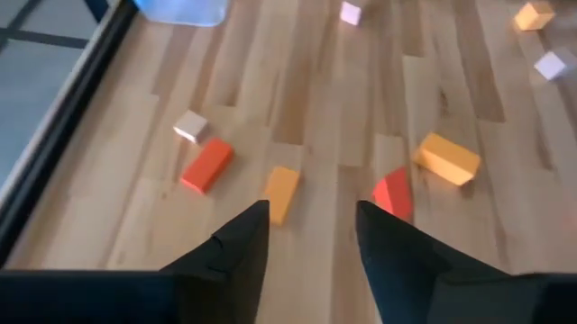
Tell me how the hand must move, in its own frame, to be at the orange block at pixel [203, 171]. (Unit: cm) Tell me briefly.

It's 10.7 cm left, 6.1 cm down and 20.2 cm forward.

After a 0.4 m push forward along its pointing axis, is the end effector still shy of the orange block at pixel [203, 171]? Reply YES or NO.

NO

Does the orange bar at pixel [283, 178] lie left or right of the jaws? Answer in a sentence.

Compared with the jaws, the orange bar at pixel [283, 178] is off to the left.

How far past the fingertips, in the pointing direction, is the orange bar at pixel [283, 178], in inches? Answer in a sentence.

Along where the gripper points, the separation between its tips and the orange bar at pixel [283, 178] is 7.9 in.

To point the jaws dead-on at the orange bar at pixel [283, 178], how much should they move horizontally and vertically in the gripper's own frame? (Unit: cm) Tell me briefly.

You'd move 1.9 cm left and 6.8 cm down.

